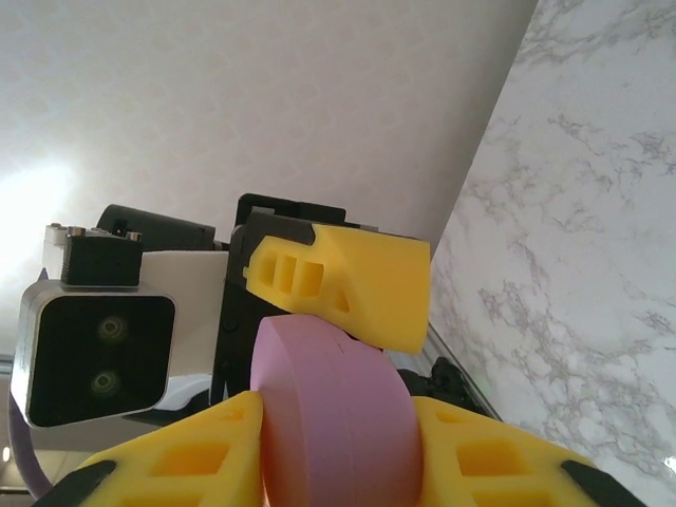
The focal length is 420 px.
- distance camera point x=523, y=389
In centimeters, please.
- 51.8cm
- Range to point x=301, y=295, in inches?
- 4.4in
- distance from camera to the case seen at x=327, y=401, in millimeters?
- 72mm
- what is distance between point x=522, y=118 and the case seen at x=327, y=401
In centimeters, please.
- 65.9cm
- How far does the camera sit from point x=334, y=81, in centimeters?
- 68.2cm
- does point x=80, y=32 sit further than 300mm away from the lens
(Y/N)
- Y
